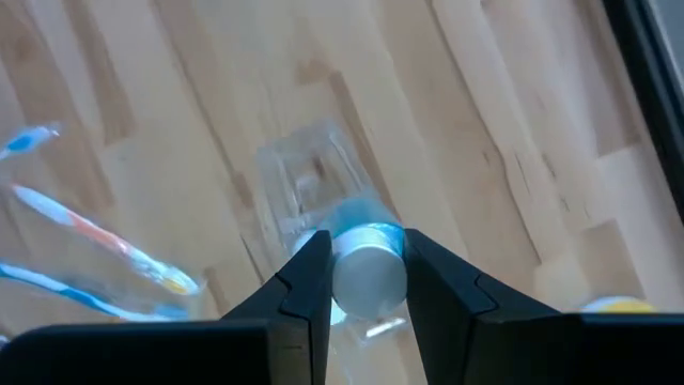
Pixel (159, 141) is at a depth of 284 mm.
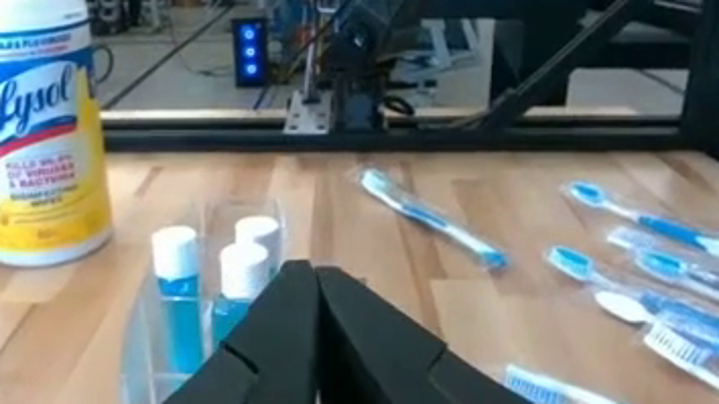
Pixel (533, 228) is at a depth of 563 mm.
